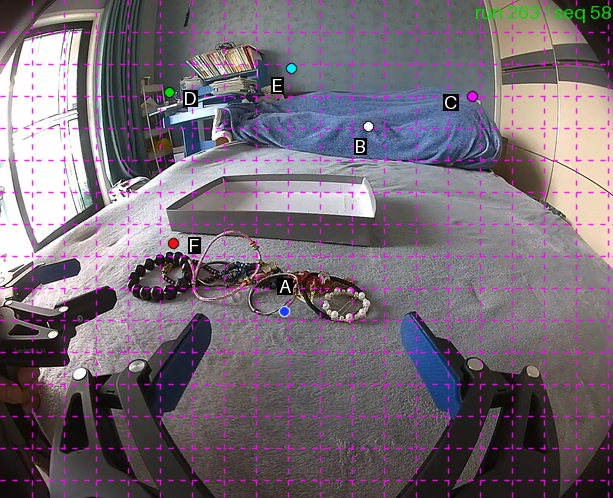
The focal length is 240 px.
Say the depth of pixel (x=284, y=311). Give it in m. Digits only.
0.188
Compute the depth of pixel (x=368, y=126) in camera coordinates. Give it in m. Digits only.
0.893
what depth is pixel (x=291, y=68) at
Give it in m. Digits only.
1.443
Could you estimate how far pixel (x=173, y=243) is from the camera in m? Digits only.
0.295
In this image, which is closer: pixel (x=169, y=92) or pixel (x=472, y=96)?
pixel (x=472, y=96)
